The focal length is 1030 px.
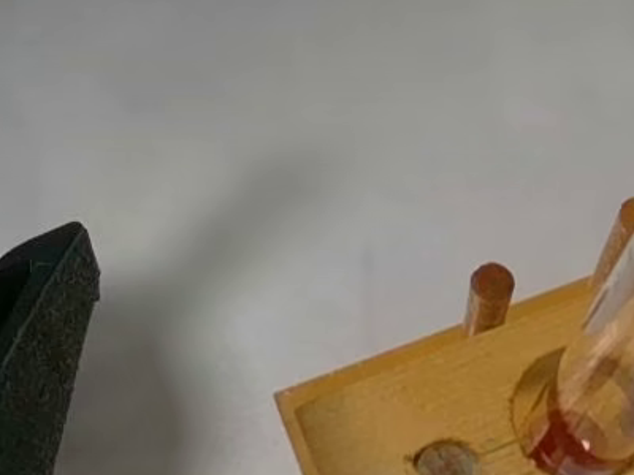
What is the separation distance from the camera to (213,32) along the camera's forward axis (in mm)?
302

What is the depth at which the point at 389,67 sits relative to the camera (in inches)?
11.46

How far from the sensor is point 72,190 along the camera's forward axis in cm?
28.2

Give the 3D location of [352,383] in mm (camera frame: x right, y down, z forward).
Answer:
(6, 23, 158)

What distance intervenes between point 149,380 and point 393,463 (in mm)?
116

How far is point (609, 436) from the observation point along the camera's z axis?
0.14m

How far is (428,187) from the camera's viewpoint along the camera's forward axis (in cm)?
27.2

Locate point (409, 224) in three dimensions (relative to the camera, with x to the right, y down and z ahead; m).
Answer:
(0.025, -0.003, 0.268)

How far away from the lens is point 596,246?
260 millimetres

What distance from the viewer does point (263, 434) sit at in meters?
0.25

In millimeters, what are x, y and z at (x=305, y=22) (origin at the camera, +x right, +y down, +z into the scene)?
(-2, -62, 301)

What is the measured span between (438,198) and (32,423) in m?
0.18

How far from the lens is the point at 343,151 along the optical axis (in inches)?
11.02

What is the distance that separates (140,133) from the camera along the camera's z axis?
0.29m

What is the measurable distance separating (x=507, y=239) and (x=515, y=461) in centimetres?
11.9

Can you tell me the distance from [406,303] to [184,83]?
92mm
